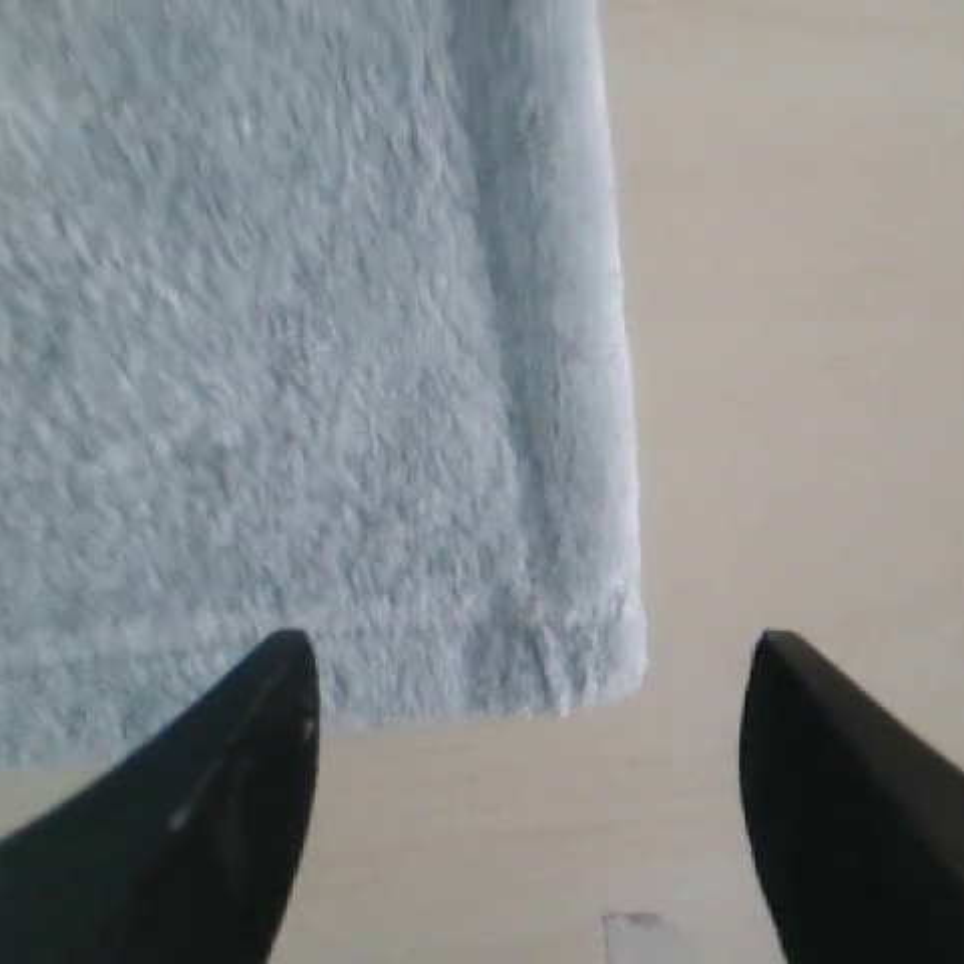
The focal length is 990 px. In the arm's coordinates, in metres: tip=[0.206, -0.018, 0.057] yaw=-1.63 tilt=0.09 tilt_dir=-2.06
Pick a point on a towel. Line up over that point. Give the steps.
Towel: pixel (266, 356)
Going straight down, the gripper lands at: (506, 465)
Offset right in the image ≈ -0.041 m
Offset up in the image ≈ 0.021 m
Image right, in the arm's axes = (cos(yaw), sin(yaw)) = (cos(-1.63), sin(-1.63)) = (-0.059, -0.998)
Image up, in the arm's axes = (-sin(yaw), cos(yaw)) = (0.998, -0.059)
Move = offset right × image right + offset up × image up = -0.041 × (-0.059, -0.998) + 0.021 × (0.998, -0.059) = (0.023, 0.040) m
Target = tip + move = (0.206, -0.018) + (0.023, 0.040) = (0.229, 0.022) m
Length of the move = √(0.023² + 0.040²) = 0.046 m
Lined up before the move (within 0.02 m)? 0.046 ≥ 0.02, so no
